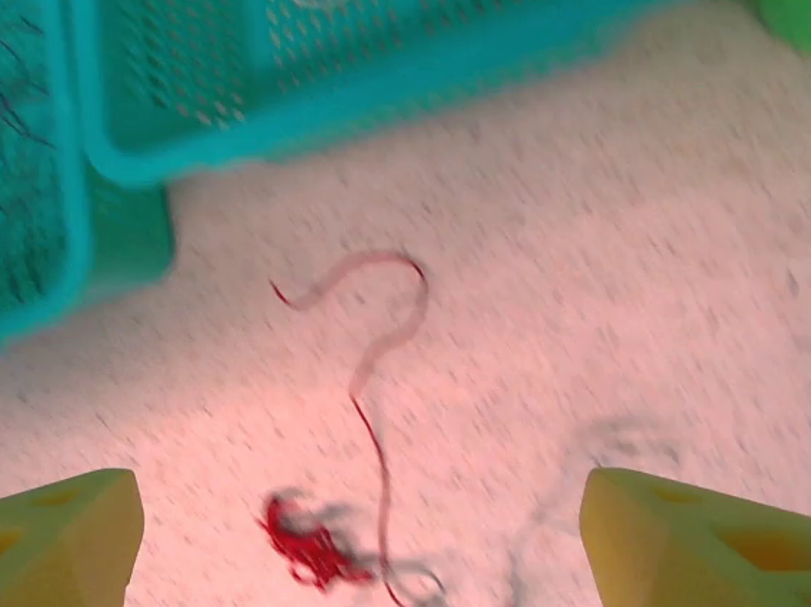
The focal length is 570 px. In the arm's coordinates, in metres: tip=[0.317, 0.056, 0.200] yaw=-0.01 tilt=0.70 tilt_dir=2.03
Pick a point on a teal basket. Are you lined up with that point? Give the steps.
Teal basket: pixel (209, 71)
Going straight down, the gripper lands at: (501, 413)
Gap right in the image ≈ -0.141 m
Gap up in the image ≈ 0.185 m
Image right, in the arm's axes = (cos(yaw), sin(yaw)) = (cos(-0.01), sin(-0.01)) = (1.000, -0.010)
Image up, in the arm's axes = (-sin(yaw), cos(yaw)) = (0.010, 1.000)
Move = gap right · image right + gap up · image up = -0.141 · (1.000, -0.010) + 0.185 · (0.010, 1.000) = (-0.139, 0.186) m
Goal = tip + move = (0.317, 0.056) + (-0.139, 0.186) = (0.178, 0.242) m
Distance to move = √((-0.139)² + 0.186²) = 0.232 m
Lined up (within 0.02 m)? 0.232 ≥ 0.02, so no
